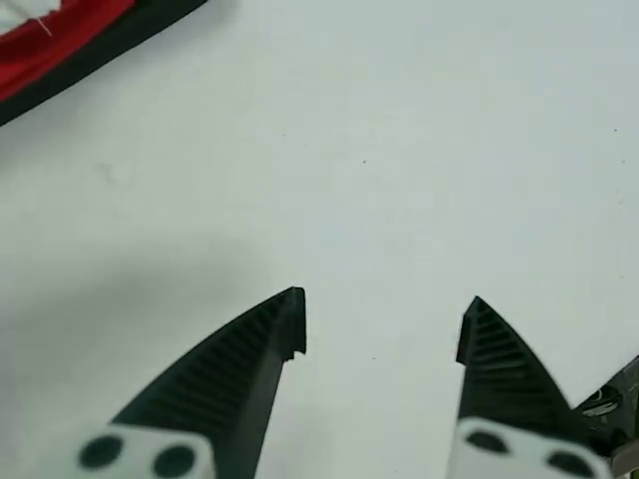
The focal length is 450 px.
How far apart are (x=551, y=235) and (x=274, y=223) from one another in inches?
5.82

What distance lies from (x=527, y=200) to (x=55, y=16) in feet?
0.684

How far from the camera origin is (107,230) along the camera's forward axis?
15.7 cm

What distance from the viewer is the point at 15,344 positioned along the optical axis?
14.6 centimetres

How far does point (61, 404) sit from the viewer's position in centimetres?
15.1

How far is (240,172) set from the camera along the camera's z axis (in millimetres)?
174

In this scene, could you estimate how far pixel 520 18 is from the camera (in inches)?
8.90

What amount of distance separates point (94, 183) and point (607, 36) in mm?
270

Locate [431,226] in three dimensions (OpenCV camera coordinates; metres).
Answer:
(0.048, -0.006, 0.207)

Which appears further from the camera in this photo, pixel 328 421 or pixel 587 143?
pixel 587 143

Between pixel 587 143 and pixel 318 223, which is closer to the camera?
pixel 318 223

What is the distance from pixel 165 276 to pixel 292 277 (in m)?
0.048

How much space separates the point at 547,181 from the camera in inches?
9.18

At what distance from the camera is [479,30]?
0.216 metres

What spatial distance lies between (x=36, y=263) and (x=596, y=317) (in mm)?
263

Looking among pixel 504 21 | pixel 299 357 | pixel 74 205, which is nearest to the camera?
pixel 74 205

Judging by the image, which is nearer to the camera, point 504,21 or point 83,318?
point 83,318

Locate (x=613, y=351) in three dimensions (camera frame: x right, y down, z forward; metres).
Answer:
(0.158, 0.062, 0.251)

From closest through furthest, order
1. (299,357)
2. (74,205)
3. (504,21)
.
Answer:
(74,205), (299,357), (504,21)

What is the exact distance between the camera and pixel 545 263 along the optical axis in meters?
0.232

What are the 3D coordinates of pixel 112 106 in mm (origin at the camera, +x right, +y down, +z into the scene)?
(-75, -46, 157)

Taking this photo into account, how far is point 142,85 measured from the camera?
0.161 metres

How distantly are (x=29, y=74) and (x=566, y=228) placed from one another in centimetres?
24.1
